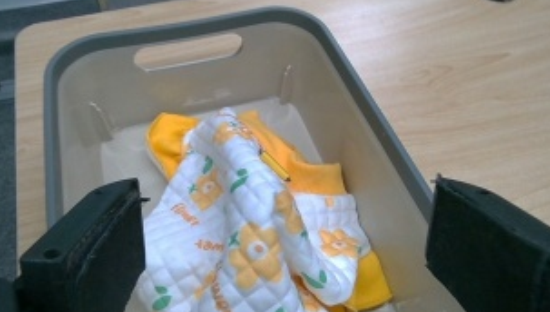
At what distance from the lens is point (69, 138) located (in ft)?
0.799

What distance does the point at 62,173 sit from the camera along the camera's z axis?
0.697ft

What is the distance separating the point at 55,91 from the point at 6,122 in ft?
3.378

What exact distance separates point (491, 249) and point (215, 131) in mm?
202

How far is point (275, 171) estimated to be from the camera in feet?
0.718

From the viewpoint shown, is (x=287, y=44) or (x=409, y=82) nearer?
(x=287, y=44)

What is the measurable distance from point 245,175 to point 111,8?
150.9cm

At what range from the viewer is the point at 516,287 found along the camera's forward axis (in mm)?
74

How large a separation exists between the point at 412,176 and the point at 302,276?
0.267 ft

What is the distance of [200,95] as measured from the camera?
1.094 feet

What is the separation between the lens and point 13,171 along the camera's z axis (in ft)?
3.200

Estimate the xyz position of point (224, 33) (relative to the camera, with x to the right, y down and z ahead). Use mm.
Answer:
(-39, -91, 299)

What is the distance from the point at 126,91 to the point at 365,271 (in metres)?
0.220

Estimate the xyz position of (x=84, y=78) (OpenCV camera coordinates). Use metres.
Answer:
(-0.137, -0.055, 0.275)

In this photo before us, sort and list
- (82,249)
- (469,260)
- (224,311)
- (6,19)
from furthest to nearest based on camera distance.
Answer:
(6,19)
(224,311)
(469,260)
(82,249)

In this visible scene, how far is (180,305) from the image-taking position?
208mm

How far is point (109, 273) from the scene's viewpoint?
75 mm

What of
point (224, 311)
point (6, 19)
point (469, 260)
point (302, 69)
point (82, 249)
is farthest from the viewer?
point (6, 19)

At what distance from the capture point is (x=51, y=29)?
404mm

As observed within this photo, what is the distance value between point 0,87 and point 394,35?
117.7 centimetres

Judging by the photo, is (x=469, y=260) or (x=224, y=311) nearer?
(x=469, y=260)

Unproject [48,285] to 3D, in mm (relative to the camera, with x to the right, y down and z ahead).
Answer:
(-37, 21, 60)
